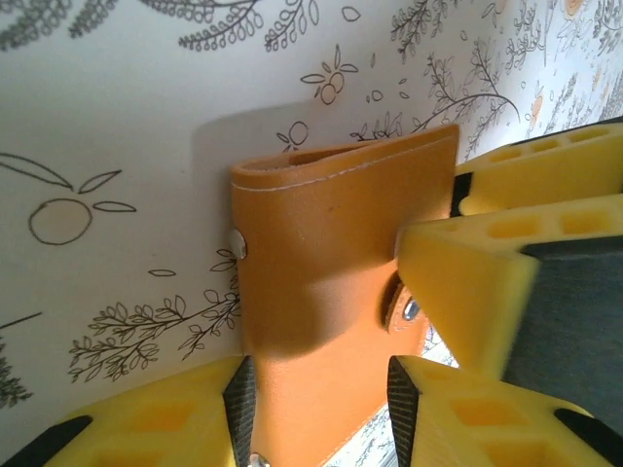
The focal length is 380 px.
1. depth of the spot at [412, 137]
Close to 9.7 cm.
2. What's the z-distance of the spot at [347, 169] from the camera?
It's roughly 8.3 cm from the lens.
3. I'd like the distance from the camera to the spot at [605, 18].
The spot at [605, 18] sits about 25.7 cm away.
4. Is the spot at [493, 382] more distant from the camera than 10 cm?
No
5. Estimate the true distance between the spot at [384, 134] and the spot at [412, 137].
They're about 2.0 cm apart.
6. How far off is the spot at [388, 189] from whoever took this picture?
It's roughly 9.6 cm from the lens.
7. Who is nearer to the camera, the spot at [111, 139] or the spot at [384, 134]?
The nearer one is the spot at [111, 139].
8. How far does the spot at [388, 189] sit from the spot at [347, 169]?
It comes to 1.8 cm.
